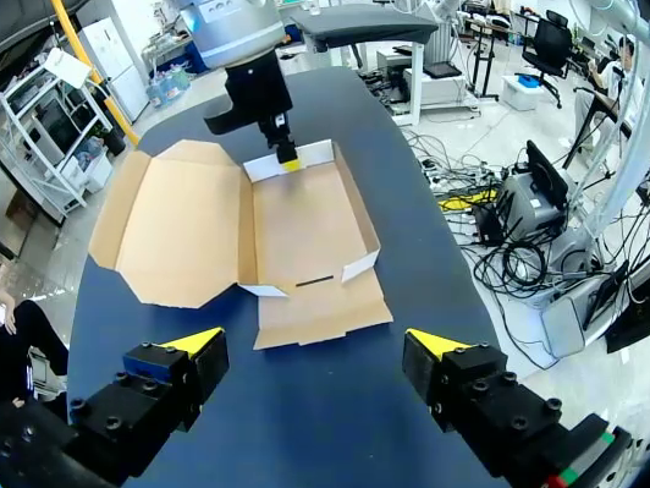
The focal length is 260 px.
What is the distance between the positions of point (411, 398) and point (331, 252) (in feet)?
0.613

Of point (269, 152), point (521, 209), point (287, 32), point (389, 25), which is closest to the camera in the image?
point (269, 152)

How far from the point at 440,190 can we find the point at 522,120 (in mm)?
1396

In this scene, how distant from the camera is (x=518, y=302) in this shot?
2.632 feet

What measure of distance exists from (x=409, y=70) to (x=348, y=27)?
2.418 ft

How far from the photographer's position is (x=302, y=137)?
43.6cm

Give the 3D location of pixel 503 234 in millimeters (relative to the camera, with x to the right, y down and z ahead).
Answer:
(794, -40, 945)

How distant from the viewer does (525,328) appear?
746mm

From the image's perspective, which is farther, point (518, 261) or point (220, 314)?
point (518, 261)

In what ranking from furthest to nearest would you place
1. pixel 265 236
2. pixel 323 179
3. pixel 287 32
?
pixel 287 32 > pixel 323 179 > pixel 265 236

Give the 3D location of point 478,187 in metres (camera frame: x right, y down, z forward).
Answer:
(0.841, -0.303, 1.211)

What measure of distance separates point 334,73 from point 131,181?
1.852ft

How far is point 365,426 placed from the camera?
20.2cm

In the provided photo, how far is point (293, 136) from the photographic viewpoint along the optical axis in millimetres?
443

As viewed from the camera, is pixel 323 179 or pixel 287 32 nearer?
pixel 323 179

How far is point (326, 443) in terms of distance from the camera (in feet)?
0.649

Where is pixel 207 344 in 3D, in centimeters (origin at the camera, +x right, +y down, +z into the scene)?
(-5.3, 4.6, 10.2)

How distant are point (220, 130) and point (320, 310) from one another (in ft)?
0.779

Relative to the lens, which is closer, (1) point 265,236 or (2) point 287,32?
(1) point 265,236

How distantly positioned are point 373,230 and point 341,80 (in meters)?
0.476

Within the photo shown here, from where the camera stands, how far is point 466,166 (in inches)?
52.24

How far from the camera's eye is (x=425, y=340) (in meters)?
0.108

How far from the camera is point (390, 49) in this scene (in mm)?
1729
